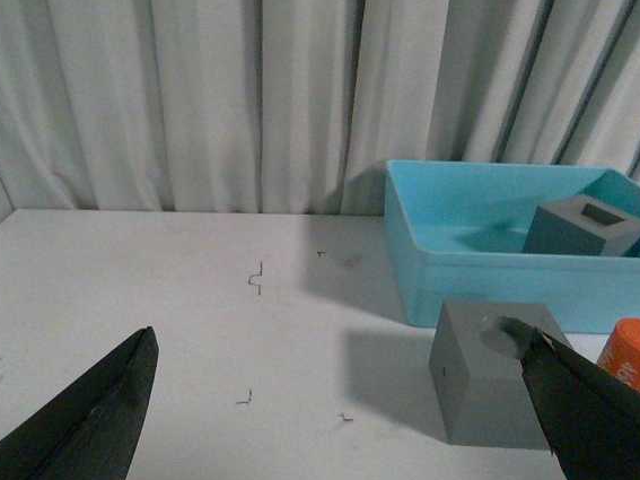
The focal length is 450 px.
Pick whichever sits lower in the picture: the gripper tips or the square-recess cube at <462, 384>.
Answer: The square-recess cube at <462, 384>
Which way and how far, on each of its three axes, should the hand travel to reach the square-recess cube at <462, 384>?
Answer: Right 0.122 meters / down 0.196 meters / forward 0.161 meters
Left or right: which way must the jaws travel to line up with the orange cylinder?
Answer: Right
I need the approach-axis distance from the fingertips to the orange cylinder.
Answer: 0.184 meters
